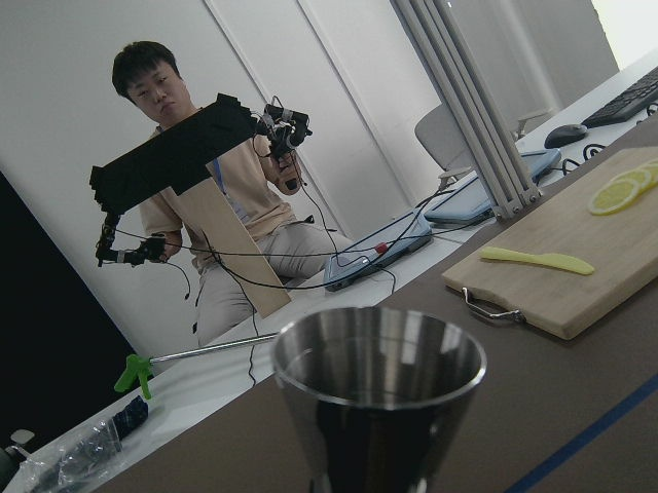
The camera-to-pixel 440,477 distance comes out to 36 cm.
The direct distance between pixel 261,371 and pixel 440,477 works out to 67 cm.
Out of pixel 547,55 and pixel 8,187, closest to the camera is pixel 8,187.
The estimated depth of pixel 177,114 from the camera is 171 cm.
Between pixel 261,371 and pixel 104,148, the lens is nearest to pixel 261,371.
